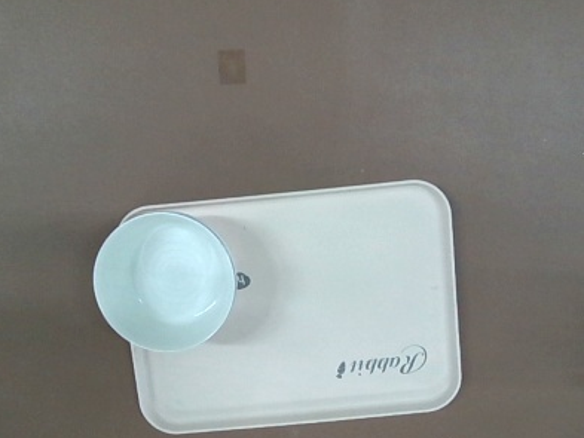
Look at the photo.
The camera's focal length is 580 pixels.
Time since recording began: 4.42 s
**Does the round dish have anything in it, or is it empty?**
It looks empty

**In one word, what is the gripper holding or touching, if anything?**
Nothing

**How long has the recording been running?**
4.42 seconds

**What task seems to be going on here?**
A bowl seems to be getting placed on or taken off a tray.

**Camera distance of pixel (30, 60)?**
The depth is 52.6 centimeters.

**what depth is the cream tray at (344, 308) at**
About 53.6 centimeters.

